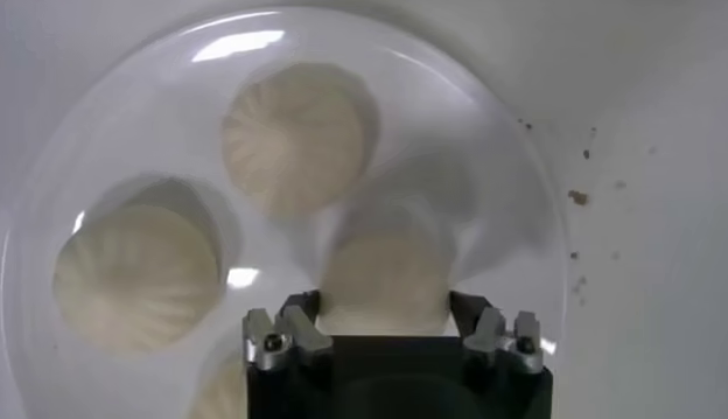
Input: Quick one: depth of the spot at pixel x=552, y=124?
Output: 25.1 centimetres
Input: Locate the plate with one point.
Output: x=522, y=227
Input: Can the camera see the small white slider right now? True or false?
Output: False
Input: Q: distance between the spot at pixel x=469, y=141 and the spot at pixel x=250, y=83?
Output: 13.7 centimetres
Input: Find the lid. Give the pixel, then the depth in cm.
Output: I can't find the lid in this picture.
